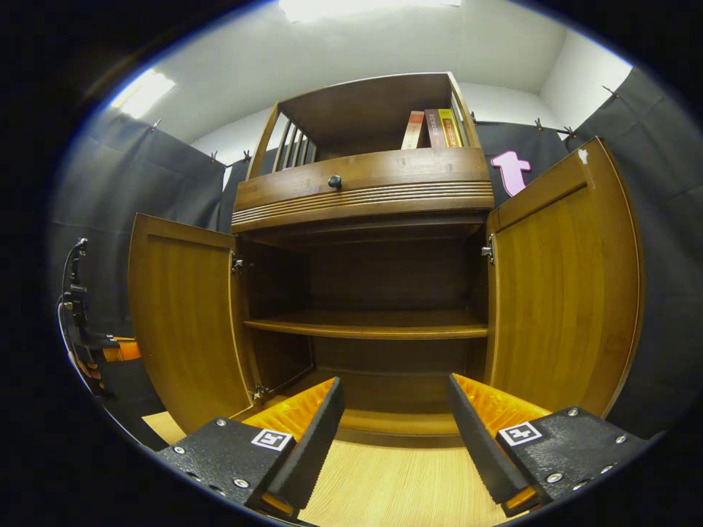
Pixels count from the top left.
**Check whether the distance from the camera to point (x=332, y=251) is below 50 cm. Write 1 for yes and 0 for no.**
0

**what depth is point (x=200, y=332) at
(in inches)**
15.2 in

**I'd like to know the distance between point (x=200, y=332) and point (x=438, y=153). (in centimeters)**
60.4 cm

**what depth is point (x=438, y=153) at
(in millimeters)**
366 mm

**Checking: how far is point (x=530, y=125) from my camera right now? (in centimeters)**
71.5 cm

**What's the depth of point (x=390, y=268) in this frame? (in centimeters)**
73.7 cm

